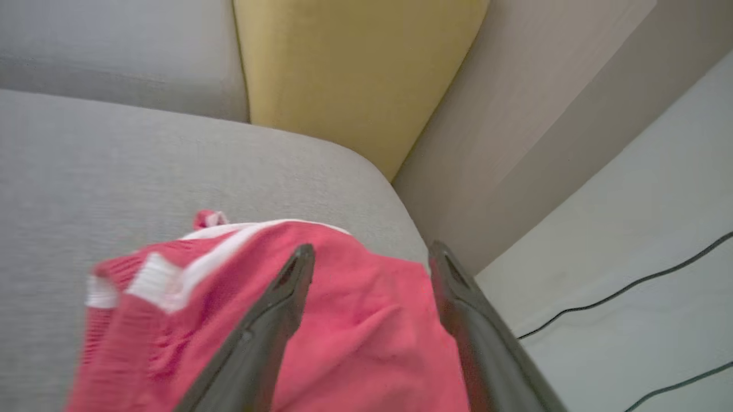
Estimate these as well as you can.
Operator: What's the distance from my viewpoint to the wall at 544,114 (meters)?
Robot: Around 0.389 meters.
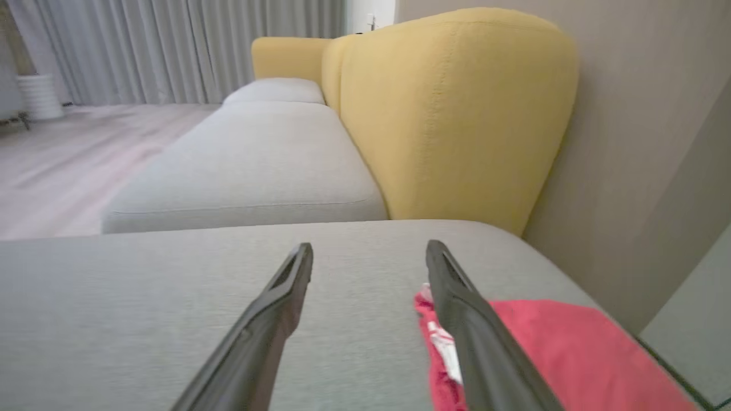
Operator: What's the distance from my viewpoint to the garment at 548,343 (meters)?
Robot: Around 0.227 meters.
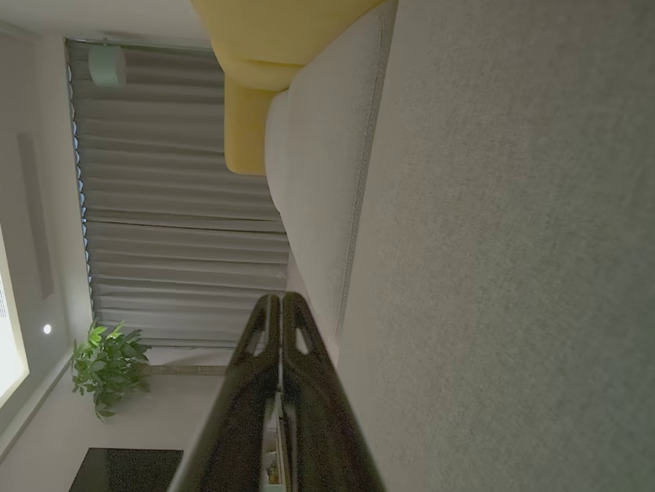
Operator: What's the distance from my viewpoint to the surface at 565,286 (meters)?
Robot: Around 0.155 meters.
